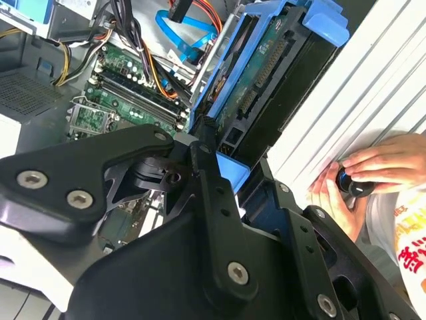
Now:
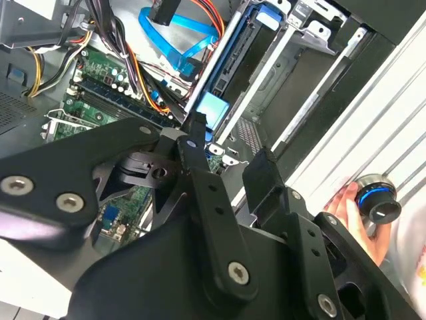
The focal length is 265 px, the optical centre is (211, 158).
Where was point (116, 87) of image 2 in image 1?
[130, 77]
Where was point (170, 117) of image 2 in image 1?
[177, 103]
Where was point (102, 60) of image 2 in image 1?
[119, 54]
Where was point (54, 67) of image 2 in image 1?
[77, 61]
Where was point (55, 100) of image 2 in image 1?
[77, 89]
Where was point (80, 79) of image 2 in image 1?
[100, 70]
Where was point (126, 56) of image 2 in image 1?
[141, 50]
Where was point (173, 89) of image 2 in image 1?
[179, 79]
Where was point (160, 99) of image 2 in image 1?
[168, 87]
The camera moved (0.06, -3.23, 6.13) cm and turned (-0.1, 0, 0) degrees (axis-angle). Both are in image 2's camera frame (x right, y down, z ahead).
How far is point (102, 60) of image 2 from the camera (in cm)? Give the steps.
Match in image 1: (119, 54)
Lens distortion: small
Without the rotation = (119, 54) rotated by (0.1, 0, 0) degrees = (119, 53)
Parallax in x = 119 - 102 = 17 px
Pixels from centre = 119 - 211 = -92 px
Depth = (focal length * move right - pixels from centre * move ahead) / parallax = (265 * 0.06 - (-92) * 6.13) / 17 = (15.9 - (-563.96)) / 17 = 579.86 / 17 = 34.1 cm
